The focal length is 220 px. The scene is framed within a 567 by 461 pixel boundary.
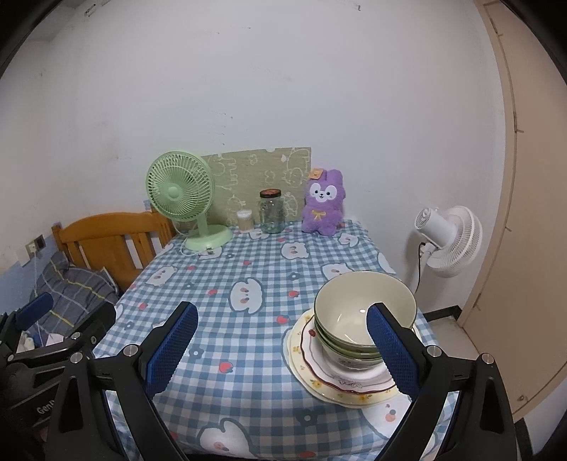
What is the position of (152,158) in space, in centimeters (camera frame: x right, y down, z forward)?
(-50.0, -33.1, 69.1)

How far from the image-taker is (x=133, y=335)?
34.7 centimetres

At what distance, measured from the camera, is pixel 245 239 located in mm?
714

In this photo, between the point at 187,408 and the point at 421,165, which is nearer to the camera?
the point at 187,408

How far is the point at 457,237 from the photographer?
593 mm

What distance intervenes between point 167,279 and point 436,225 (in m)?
0.860

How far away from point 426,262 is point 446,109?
66.1cm

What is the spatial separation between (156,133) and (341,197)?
71.6cm

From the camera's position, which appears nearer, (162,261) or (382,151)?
(162,261)

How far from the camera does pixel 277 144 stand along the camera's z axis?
0.692m

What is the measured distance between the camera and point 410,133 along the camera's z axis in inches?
25.67

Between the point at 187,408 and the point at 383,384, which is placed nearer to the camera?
the point at 383,384

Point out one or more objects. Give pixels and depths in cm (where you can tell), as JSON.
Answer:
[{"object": "green fan", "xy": [184, 198], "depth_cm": 54.9}, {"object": "glass jar", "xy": [271, 211]}, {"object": "blue checked cloth", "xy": [248, 269], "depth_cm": 55.9}, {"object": "purple plush", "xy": [324, 202], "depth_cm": 67.6}, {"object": "small cotton-swab pot", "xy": [244, 220], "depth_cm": 73.6}, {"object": "white fan", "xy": [450, 241], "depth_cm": 61.8}]

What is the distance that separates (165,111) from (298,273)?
0.739 m

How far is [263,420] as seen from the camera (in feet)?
0.724

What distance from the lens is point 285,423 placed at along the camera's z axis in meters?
0.215

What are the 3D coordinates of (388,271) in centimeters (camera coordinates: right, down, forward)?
(26.9, 6.9, 49.9)

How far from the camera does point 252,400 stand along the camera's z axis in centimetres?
25.1
